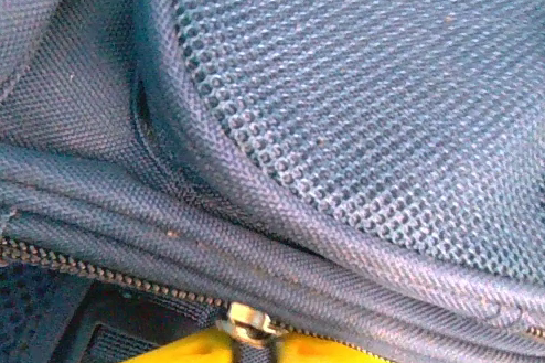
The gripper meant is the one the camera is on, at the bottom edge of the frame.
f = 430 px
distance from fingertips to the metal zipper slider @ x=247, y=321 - 1.8 centimeters.
